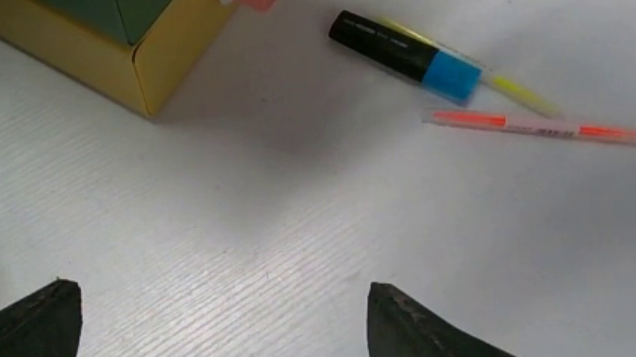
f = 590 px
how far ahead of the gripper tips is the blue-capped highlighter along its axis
Approximately 255 millimeters
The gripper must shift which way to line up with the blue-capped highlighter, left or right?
Right
